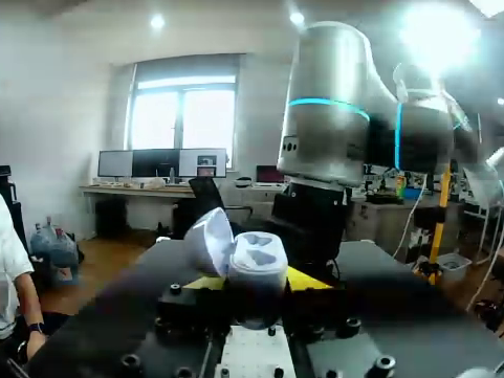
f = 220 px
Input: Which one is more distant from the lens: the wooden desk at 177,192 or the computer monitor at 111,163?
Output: I think the computer monitor.
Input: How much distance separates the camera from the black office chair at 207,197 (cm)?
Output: Close to 188.8 centimetres.
